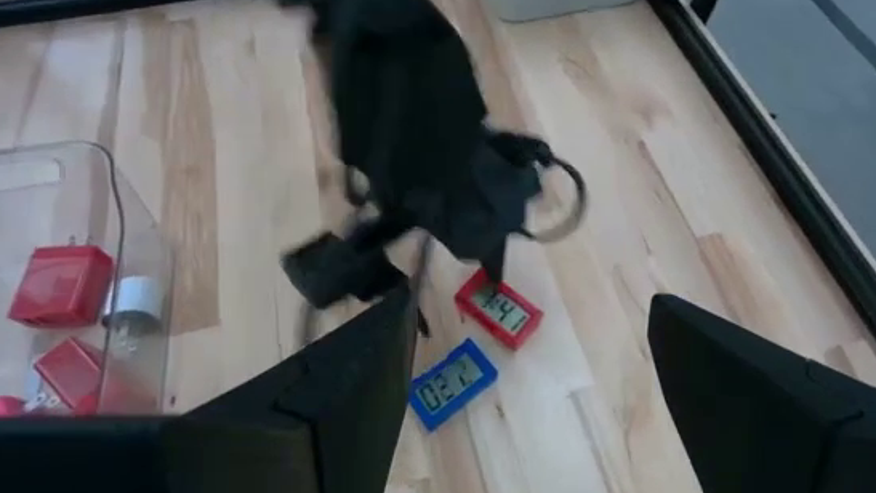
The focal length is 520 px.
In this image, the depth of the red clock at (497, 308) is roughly 16 inches.
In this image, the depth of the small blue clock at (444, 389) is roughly 14 inches.
